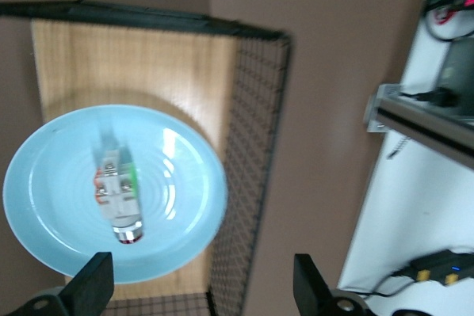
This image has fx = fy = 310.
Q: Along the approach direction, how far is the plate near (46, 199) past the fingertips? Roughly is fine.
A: Still 10 centimetres.
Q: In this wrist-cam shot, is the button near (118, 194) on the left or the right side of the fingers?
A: From what I can see, left.
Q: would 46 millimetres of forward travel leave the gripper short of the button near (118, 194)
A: yep
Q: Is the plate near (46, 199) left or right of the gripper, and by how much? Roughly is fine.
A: Maybe 14 centimetres to the left.
